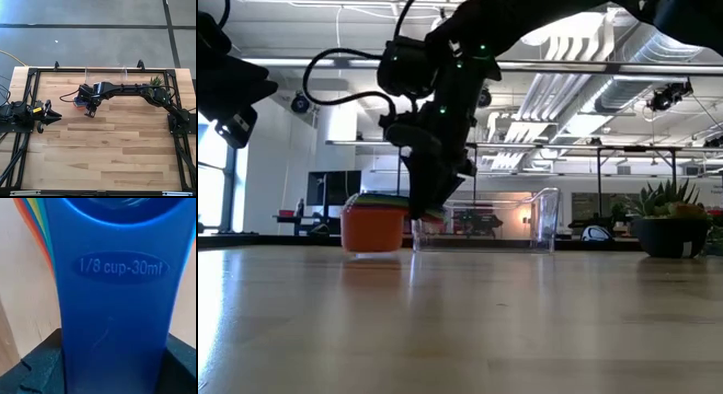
Taking depth into account, the spot at pixel 87,250 and the blue measuring cup at pixel 118,269 are 10 millimetres apart.
The distance from the spot at pixel 45,243 to the spot at pixel 80,250 is 11 millimetres.
The image puts the spot at pixel 74,289 at a depth of 76 millimetres.
The image puts the blue measuring cup at pixel 118,269 at a depth of 74 millimetres.
The Euclidean distance from the spot at pixel 74,289 to the spot at pixel 130,247 measures 20 millimetres.
As the crow flies, the spot at pixel 127,343 to the spot at pixel 131,322 is 7 millimetres.
